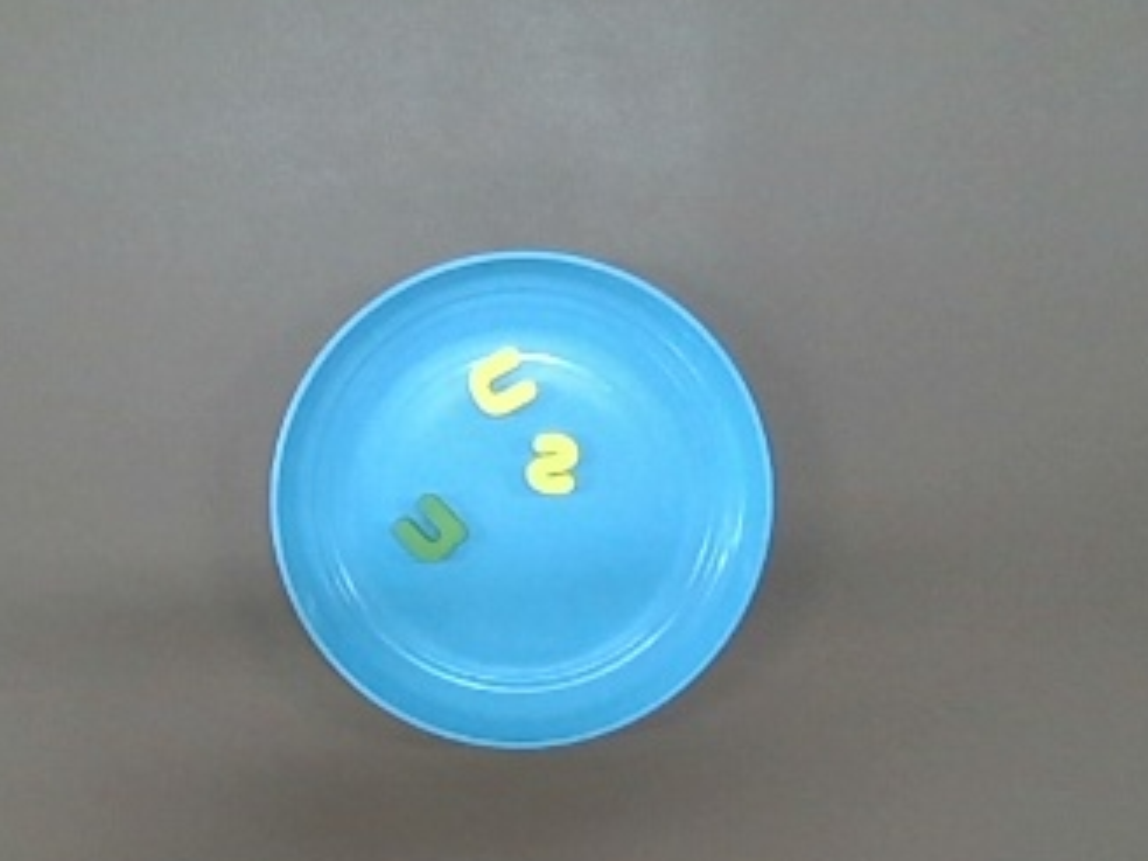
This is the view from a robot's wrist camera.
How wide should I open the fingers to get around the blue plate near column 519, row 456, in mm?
Approximately 197mm
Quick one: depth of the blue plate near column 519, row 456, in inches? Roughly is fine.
Approximately 21in
